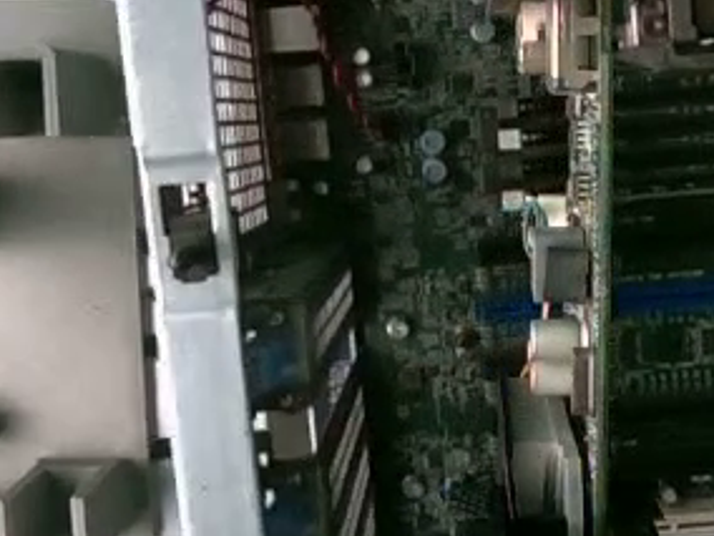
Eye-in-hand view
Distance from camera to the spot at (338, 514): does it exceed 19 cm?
yes

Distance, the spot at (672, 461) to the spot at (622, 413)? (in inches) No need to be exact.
1

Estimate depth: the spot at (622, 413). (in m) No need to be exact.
0.35

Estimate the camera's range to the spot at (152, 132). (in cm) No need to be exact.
20

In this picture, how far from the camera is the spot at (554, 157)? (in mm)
332

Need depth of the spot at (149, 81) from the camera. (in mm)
198

